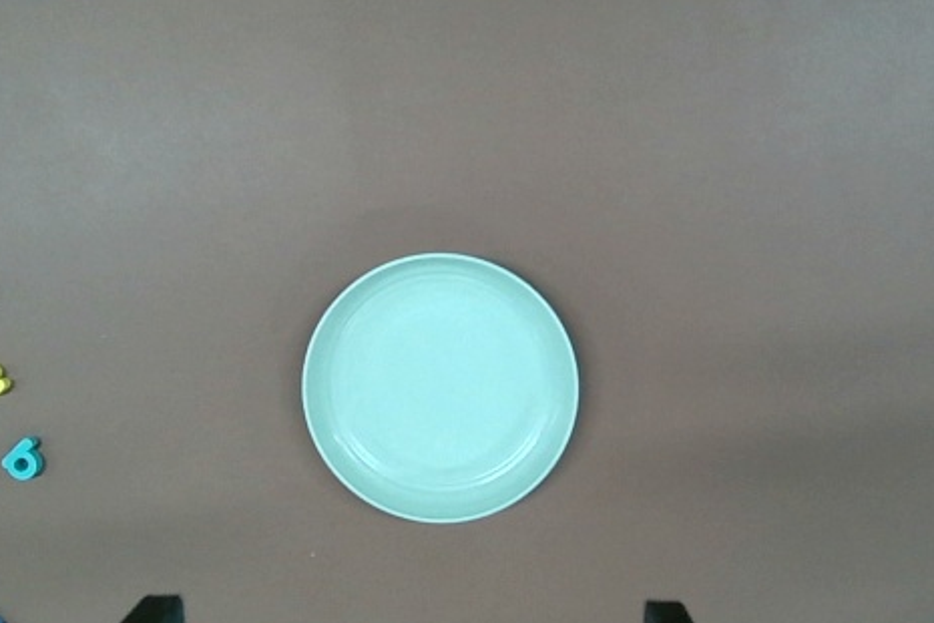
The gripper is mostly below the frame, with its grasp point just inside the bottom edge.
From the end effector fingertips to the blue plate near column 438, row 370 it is 41.5 cm.
